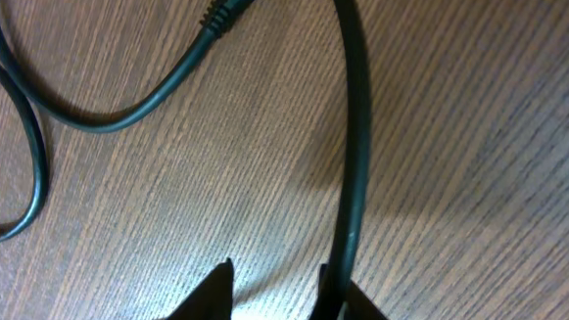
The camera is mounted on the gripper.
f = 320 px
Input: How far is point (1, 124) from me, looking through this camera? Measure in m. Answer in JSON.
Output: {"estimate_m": 0.158}
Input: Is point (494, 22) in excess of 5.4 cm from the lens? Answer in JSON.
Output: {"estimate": true}
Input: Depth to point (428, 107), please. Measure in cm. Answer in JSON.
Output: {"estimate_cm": 10.8}
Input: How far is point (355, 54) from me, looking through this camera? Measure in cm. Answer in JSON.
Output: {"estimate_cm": 10.6}
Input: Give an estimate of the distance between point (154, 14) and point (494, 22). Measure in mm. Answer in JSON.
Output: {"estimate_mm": 123}
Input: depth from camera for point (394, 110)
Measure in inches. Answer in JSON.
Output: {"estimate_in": 4.4}
